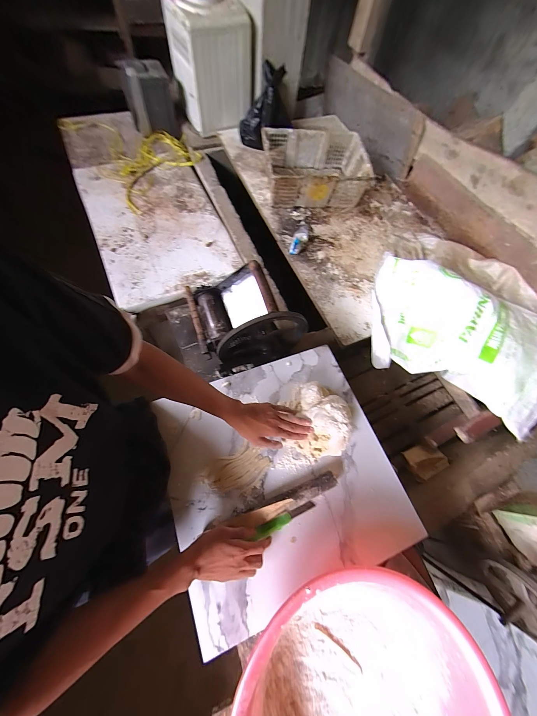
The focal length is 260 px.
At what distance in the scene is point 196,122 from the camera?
133.3cm

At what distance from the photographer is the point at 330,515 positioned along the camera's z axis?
563 millimetres

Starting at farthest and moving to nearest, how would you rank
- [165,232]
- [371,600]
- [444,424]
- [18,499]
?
[165,232] > [444,424] > [371,600] > [18,499]

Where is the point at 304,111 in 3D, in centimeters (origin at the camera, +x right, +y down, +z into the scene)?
(22.7, -157.8, 165.3)

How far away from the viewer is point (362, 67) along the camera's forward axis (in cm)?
150.2

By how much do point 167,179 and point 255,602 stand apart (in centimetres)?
159.1

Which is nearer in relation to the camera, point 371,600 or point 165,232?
point 371,600

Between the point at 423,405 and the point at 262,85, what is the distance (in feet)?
5.904

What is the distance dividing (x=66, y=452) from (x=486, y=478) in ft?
3.675

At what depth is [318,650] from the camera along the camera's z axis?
47.4cm

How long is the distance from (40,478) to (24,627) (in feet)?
0.410

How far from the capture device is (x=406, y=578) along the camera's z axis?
1.452 feet

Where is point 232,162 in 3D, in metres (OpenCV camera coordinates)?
(-0.183, -0.993, 1.313)

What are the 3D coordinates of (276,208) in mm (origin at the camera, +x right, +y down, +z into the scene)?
(36, -702, 1215)

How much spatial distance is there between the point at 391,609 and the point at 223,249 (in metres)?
1.219

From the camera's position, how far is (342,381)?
691 millimetres

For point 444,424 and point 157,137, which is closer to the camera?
point 444,424

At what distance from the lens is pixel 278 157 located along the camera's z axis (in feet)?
4.183

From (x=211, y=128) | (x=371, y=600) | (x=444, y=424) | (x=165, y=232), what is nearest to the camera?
(x=371, y=600)

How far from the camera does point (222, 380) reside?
661 millimetres

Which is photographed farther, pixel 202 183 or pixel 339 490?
pixel 202 183

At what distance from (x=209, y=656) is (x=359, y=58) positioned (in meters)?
2.490

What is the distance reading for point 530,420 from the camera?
858 millimetres
